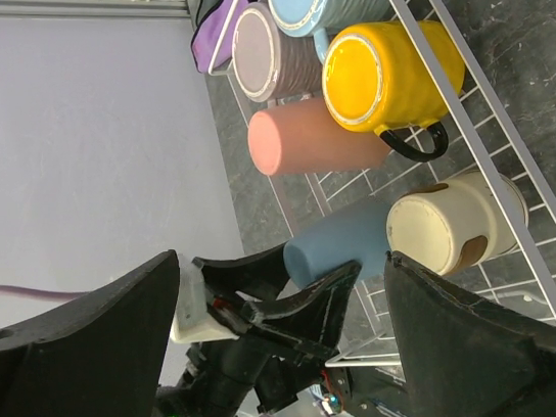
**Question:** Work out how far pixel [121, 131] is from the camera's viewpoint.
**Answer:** I'd estimate 87.0 cm.

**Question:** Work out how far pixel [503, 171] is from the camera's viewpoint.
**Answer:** I'd estimate 35.8 cm.

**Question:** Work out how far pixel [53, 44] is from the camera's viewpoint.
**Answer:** I'd estimate 81.0 cm.

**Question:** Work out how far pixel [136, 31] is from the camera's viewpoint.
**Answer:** I'd estimate 89.1 cm.

